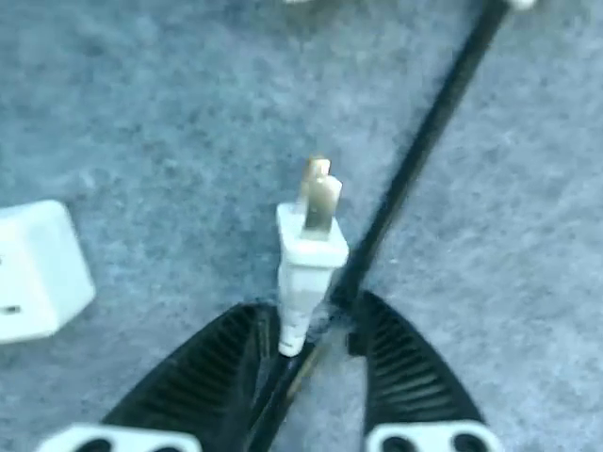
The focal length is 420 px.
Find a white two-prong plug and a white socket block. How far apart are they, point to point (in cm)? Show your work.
White two-prong plug: pixel (310, 239), depth ≈ 10.2 cm
White socket block: pixel (39, 274), depth ≈ 10.4 cm
Offset in the image plane ≈ 6.7 cm
Depth offset = 10.4 - 10.2 = 0.2 cm
Distance = √(offset in the image plane² + depth offset²) = √(6.7² + 0.2²) = 6.7 cm
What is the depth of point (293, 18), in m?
0.099
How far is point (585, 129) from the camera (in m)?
0.107
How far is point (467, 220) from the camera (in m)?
0.116
